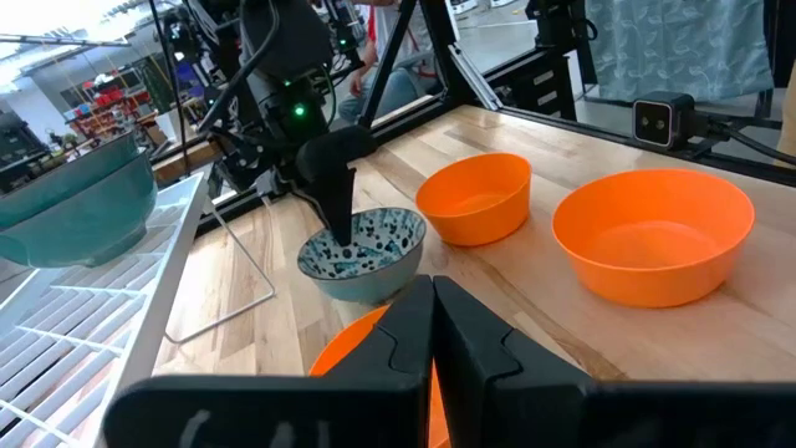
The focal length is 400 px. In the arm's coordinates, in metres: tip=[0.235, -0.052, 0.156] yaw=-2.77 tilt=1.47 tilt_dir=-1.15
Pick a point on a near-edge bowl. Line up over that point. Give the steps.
Near-edge bowl: pixel (90, 228)
Spot straight below the gripper: below the image
Gap right in the image ≈ -0.216 m
Gap up in the image ≈ 0.140 m
Image right, in the arm's axes = (cos(yaw), sin(yaw)) = (cos(-2.77), sin(-2.77)) = (-0.932, -0.363)
Image up, in the arm's axes = (-sin(yaw), cos(yaw)) = (0.363, -0.932)
Move = gap right * image right + gap up * image up = -0.216 * (-0.932, -0.363) + 0.140 * (0.363, -0.932) = (0.252, -0.052) m
Goal = tip + move = (0.235, -0.052) + (0.252, -0.052) = (0.487, -0.104) m
Length of the move = sqrt(0.252^2 + (-0.052)^2) = 0.257 m
Lined up before the move (within 0.02 m)? 0.257 >= 0.02, so no
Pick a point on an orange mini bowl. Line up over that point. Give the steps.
Orange mini bowl: pixel (653, 224)
Spot straight below the gripper: below the image
Gap right in the image ≈ 0.150 m
Gap up in the image ≈ 0.204 m
Image right, in the arm's axes = (cos(yaw), sin(yaw)) = (cos(-2.77), sin(-2.77)) = (-0.932, -0.363)
Image up, in the arm's axes = (-sin(yaw), cos(yaw)) = (0.363, -0.932)
Move = gap right * image right + gap up * image up = 0.150 * (-0.932, -0.363) + 0.204 * (0.363, -0.932) = (-0.066, -0.245) m
Goal = tip + move = (0.235, -0.052) + (-0.066, -0.245) = (0.169, -0.297) m
Length of the move = sqrt((-0.066)^2 + (-0.245)^2) = 0.254 m
Lined up before the move (within 0.02 m)? 0.254 >= 0.02, so no
